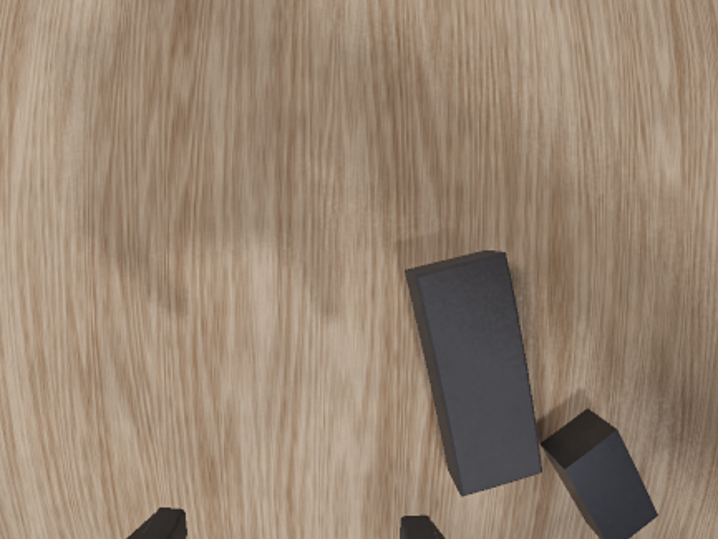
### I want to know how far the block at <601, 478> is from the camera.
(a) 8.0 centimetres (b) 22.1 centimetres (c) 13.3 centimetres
(b)

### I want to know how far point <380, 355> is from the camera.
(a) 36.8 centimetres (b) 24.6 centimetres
(b)

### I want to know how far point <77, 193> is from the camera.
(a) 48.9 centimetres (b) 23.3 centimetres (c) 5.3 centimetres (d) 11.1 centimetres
(b)

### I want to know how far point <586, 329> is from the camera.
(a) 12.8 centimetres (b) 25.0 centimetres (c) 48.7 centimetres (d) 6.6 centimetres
(b)

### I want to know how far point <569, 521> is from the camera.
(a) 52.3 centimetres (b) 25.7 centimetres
(b)

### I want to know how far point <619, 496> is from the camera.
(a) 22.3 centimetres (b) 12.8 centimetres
(a)

